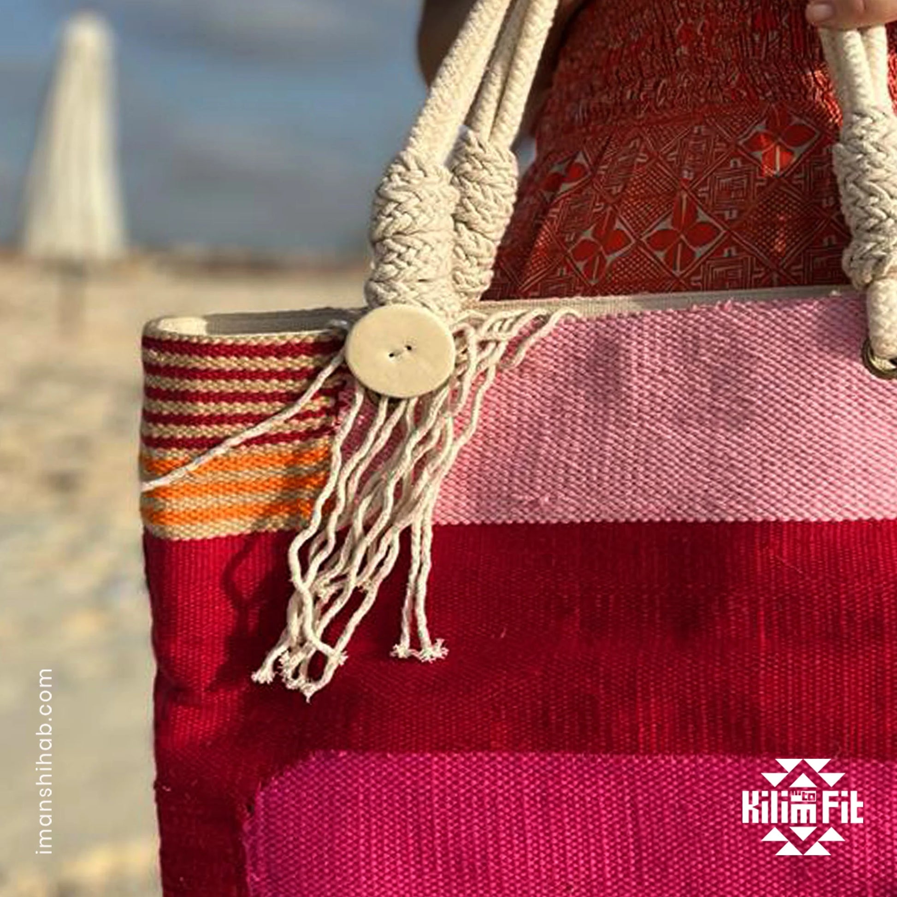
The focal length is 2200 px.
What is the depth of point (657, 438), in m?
0.815
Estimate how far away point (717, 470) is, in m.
0.806
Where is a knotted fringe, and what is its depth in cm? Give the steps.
Position in the image: (390, 500)
Edges: (285, 683), (498, 312)
Apparent size = √((498 − 285)² + (683 − 312)²) = 428 px
Real size ≈ 16.0 cm
Distance from the camera = focal length × real size ÷ apparent size = 2200 × 16.0 ÷ 428 = 82.2 cm
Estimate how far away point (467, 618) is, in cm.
82.2
